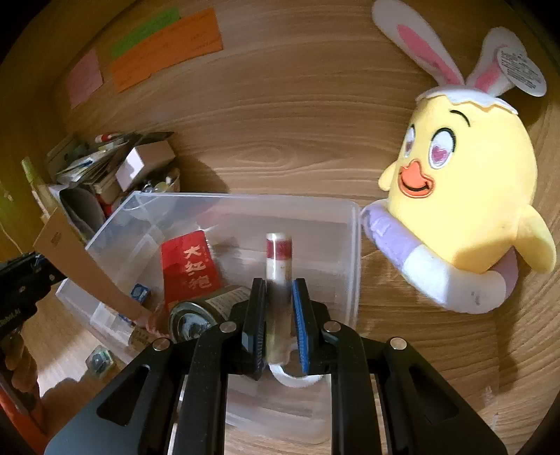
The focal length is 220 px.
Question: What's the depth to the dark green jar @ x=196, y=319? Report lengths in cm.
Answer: Around 9.9 cm

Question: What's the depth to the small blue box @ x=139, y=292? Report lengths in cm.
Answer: Around 19.8 cm

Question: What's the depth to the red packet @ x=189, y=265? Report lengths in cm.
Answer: Around 20.1 cm

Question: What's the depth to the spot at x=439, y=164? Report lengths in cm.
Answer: Around 10.8 cm

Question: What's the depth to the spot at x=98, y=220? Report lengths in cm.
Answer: Around 26.9 cm

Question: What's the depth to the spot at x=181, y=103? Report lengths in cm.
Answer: Around 23.9 cm

